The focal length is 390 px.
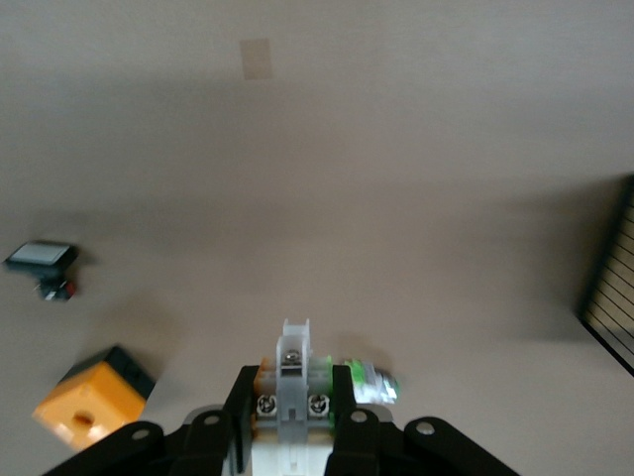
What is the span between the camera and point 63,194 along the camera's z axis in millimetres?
361

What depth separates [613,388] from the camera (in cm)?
44.3

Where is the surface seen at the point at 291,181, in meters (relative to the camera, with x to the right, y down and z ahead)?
(-0.026, -0.055, 0.348)

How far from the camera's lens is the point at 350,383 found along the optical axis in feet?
0.475

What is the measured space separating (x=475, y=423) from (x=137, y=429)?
1.552ft

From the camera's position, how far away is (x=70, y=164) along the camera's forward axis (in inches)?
13.69

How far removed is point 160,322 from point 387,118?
318 mm

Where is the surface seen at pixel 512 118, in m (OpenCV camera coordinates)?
(0.162, -0.104, 0.320)

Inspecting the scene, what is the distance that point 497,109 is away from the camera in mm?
317

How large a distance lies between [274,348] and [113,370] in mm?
176

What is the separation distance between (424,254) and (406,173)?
8.5cm

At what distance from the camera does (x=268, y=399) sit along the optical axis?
0.453 feet

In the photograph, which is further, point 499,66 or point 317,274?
point 317,274

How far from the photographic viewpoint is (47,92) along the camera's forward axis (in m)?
0.322

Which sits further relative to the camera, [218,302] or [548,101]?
[218,302]

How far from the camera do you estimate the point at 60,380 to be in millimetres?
435

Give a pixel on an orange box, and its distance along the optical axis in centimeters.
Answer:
[94,401], 38.5 centimeters

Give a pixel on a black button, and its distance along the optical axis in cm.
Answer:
(43,264), 35.6 cm

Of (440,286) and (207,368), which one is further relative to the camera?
(207,368)
